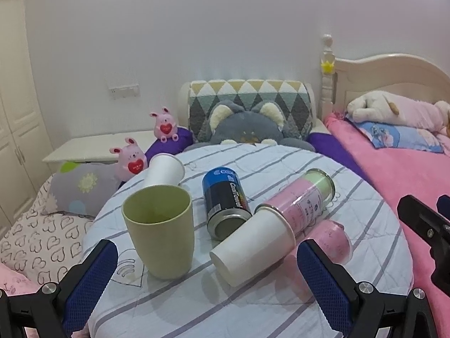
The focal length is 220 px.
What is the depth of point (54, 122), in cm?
156.8
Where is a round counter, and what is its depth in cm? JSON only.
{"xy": [246, 318], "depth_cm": 20.7}
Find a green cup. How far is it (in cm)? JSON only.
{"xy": [159, 229], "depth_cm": 20.6}
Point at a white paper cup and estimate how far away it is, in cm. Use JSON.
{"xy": [252, 247], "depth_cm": 23.2}
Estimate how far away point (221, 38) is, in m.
1.081
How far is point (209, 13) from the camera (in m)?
1.002
